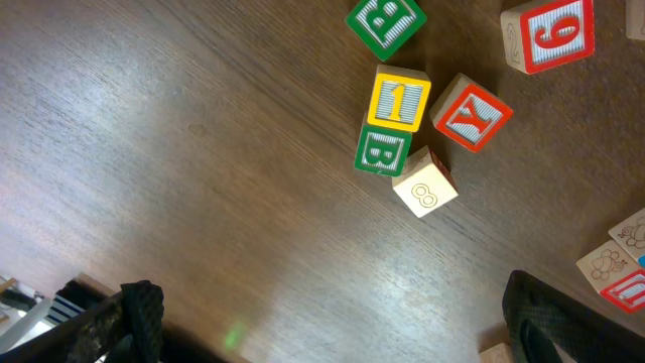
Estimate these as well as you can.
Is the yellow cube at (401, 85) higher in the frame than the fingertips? Yes.
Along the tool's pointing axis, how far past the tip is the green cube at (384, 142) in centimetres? 11.6 centimetres.
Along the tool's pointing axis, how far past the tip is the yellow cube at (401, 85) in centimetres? 11.3 centimetres.
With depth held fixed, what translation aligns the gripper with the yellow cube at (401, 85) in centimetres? Right 4.4 centimetres and up 4.1 centimetres.
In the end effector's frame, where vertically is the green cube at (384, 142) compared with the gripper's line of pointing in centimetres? Up 0.7 centimetres.
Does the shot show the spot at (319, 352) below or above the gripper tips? Below.
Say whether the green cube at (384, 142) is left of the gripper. No.
